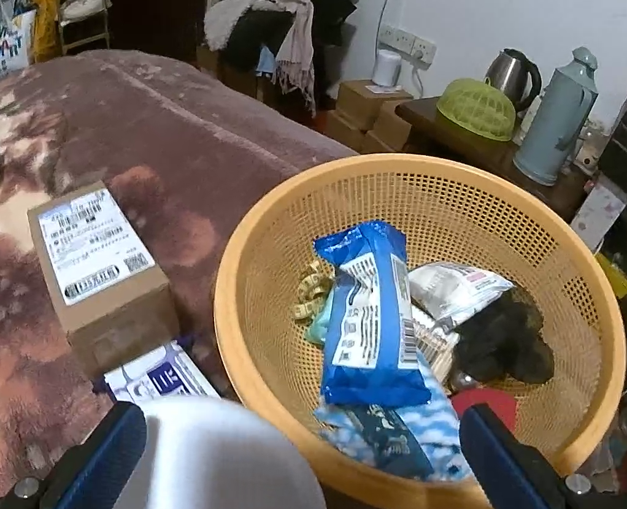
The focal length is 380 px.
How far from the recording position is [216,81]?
684 mm

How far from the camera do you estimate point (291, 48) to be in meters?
1.306

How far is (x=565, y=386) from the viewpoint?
0.214 metres

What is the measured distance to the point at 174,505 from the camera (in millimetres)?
94

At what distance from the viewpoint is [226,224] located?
38.0 centimetres

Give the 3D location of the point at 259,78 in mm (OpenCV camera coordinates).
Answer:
(-224, -754, 1474)

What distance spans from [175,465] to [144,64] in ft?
2.742

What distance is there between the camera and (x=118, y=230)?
0.282 m

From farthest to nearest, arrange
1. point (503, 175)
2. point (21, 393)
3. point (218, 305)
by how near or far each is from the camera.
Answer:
point (503, 175), point (21, 393), point (218, 305)

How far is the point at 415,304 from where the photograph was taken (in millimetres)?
287

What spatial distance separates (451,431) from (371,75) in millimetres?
1638

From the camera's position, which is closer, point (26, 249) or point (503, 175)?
point (26, 249)

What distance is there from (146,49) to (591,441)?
2561 millimetres

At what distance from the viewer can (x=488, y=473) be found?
81mm

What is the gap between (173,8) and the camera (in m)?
1.882

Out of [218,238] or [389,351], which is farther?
[218,238]

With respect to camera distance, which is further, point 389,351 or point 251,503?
point 389,351

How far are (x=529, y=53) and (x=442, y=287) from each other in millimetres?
1236

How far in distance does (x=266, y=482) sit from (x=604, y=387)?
201mm

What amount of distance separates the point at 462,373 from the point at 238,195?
28.8 cm

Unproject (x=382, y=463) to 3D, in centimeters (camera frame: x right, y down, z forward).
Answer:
(3.7, 11.0, 17.6)

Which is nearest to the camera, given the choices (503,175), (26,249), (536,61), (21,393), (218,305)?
(218,305)

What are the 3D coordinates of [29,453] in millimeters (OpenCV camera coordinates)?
(-214, 141, 194)
